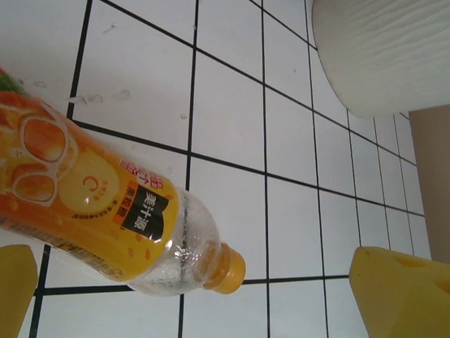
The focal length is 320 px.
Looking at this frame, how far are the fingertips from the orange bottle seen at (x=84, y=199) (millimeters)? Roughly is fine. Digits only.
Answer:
66
